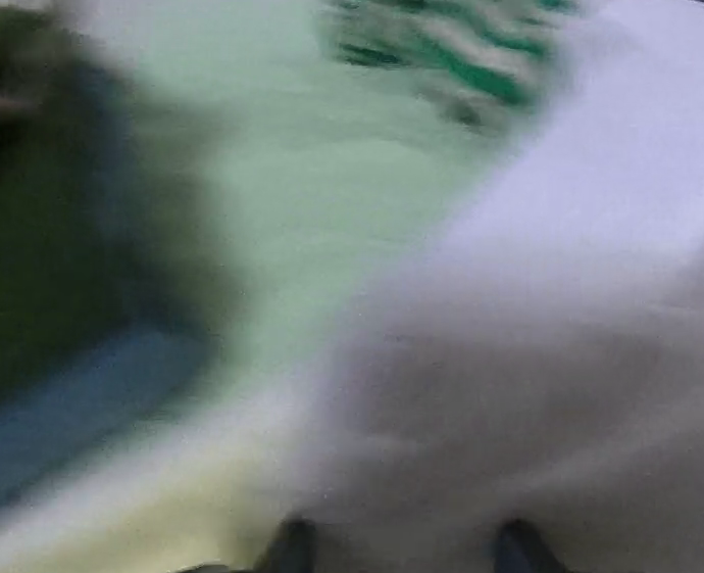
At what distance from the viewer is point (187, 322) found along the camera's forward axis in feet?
0.756

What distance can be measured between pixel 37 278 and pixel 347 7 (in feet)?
0.718

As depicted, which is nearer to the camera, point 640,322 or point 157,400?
point 640,322

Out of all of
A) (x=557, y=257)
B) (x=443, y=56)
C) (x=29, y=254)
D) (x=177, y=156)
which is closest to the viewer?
(x=29, y=254)

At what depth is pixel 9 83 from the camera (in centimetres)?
17.6

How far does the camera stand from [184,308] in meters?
0.240

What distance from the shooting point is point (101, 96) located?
254 mm

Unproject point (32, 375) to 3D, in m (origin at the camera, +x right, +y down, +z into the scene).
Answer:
(-0.079, 0.020, 0.177)

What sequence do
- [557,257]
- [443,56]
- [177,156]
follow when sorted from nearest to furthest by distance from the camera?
[557,257]
[443,56]
[177,156]

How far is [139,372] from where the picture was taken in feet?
0.646

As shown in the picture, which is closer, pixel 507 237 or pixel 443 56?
pixel 507 237

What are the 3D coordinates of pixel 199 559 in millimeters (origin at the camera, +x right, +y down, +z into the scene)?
(-40, 69, 185)

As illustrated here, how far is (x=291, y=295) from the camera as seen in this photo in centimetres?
24.7

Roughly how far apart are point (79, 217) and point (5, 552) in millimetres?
101

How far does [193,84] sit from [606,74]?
0.211 metres

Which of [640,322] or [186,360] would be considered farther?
[186,360]

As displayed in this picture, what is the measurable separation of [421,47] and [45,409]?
0.601 ft

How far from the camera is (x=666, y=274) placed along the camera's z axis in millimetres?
179

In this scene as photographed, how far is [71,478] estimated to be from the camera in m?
0.211

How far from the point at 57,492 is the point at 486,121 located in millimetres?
189

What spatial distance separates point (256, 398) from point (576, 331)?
0.312ft

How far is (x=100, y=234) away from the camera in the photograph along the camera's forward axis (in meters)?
0.185

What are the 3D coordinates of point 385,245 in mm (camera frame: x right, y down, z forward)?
(11, -14, 253)
